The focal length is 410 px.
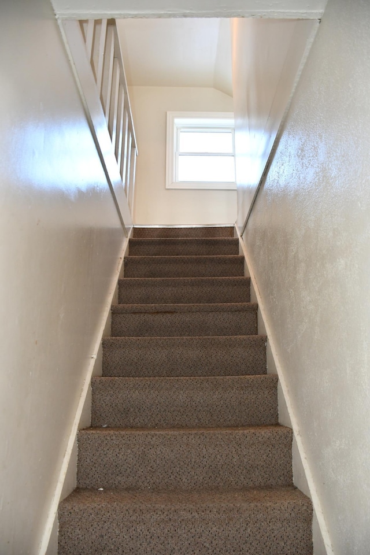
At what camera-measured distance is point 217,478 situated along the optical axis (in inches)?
58.8

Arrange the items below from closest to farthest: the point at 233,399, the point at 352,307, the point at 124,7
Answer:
the point at 352,307 < the point at 124,7 < the point at 233,399

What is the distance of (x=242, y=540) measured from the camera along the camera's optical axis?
1.29 meters

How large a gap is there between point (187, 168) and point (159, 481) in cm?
414

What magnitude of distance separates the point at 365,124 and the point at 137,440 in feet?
4.16

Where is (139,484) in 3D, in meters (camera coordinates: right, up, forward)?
(-0.17, -0.75, 1.49)

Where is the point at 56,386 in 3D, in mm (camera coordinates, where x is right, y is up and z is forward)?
(-428, -362, 1367)

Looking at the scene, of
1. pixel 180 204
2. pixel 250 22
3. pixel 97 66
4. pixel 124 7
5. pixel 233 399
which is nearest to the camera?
pixel 124 7

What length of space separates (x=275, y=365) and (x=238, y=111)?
2200mm

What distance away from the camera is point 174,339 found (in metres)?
2.06

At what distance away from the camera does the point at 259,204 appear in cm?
229

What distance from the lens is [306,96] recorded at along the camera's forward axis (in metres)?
1.37

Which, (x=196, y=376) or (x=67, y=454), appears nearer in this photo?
(x=67, y=454)

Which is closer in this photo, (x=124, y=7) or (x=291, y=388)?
(x=124, y=7)

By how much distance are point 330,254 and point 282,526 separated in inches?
34.1

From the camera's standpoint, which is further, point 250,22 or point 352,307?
point 250,22

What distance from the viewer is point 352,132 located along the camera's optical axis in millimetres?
987

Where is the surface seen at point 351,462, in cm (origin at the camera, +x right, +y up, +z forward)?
(42, -46, 103)

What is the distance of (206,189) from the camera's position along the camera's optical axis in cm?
486

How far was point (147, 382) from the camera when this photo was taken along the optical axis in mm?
1779

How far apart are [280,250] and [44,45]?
1152 millimetres

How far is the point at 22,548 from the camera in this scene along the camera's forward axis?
1.07m

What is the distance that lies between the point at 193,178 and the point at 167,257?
7.49 feet
